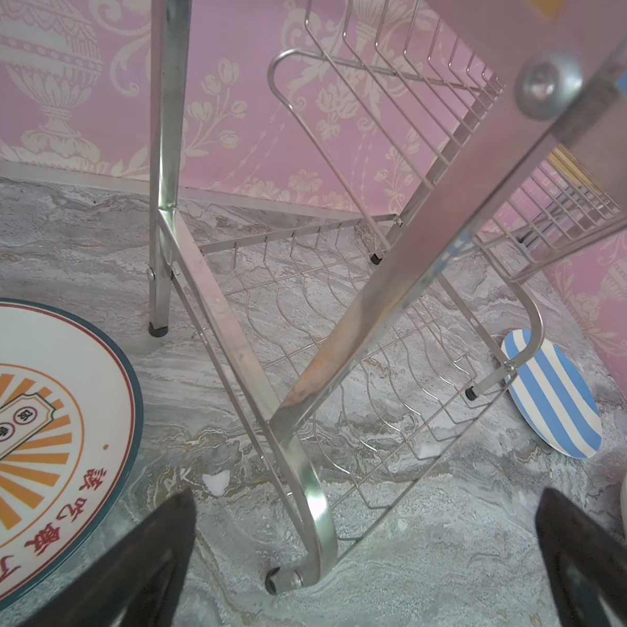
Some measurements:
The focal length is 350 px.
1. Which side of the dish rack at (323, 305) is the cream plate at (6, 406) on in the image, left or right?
left
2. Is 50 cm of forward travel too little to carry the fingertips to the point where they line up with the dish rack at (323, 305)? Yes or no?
no
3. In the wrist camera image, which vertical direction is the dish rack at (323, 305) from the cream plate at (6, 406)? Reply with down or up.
up
